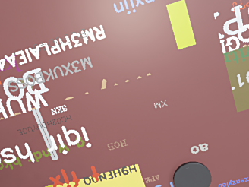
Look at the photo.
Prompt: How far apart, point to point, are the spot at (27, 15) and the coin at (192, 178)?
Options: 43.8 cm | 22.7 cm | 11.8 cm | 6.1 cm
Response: 11.8 cm

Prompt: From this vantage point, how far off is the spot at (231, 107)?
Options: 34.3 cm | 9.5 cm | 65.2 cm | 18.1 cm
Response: 18.1 cm

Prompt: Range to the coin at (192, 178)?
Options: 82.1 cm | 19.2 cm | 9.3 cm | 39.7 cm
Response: 19.2 cm

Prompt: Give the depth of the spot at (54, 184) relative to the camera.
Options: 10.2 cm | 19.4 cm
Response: 19.4 cm

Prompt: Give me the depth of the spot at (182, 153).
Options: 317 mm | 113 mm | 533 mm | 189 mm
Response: 189 mm

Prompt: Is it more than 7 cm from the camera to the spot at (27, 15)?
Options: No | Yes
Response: Yes

